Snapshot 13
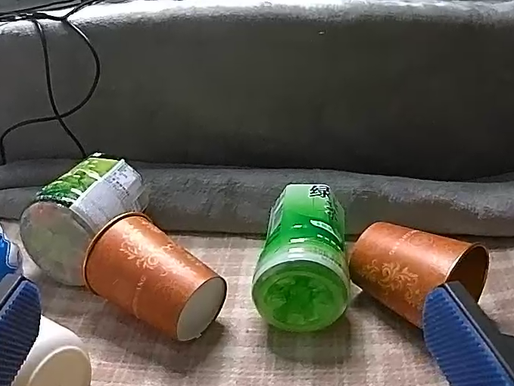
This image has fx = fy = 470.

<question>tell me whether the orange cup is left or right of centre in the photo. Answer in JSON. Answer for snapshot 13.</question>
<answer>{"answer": "left"}</answer>
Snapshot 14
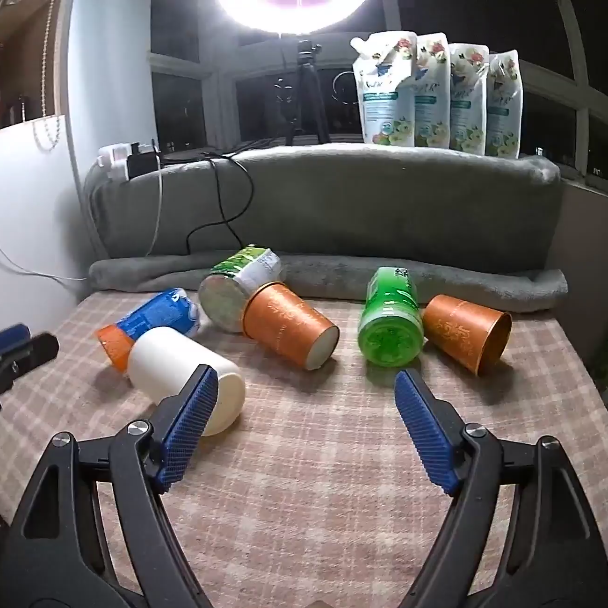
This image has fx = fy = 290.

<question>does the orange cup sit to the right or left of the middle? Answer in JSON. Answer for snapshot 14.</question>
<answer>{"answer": "right"}</answer>
